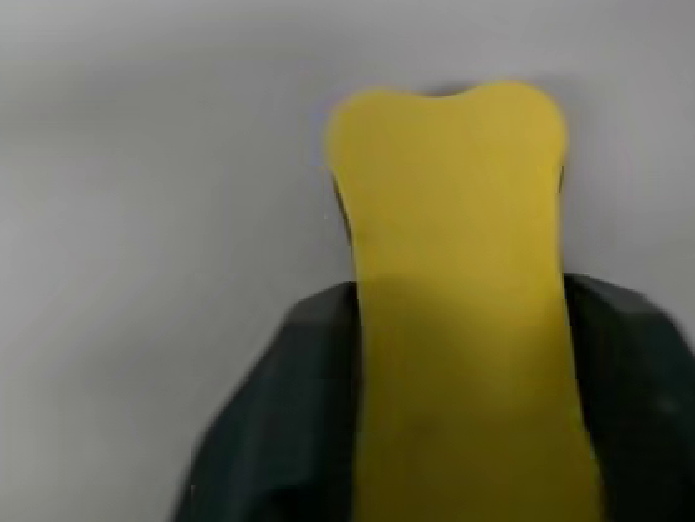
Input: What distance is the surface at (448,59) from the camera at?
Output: The distance from the camera to the surface at (448,59) is 11.3 cm.
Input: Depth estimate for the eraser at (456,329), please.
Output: The eraser at (456,329) has a depth from the camera of 8.9 cm.
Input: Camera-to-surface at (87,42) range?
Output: The surface at (87,42) lies at roughly 12.0 cm from the camera.
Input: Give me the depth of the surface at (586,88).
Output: Measured from the camera, the surface at (586,88) is 10.9 cm away.
